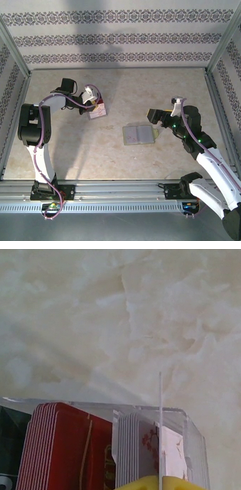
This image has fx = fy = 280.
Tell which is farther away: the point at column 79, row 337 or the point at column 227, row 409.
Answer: The point at column 79, row 337
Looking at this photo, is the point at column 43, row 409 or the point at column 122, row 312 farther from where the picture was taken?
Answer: The point at column 122, row 312
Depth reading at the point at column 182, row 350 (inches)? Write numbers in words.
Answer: Eight inches
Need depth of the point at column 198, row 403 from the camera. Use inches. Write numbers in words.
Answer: Seven inches
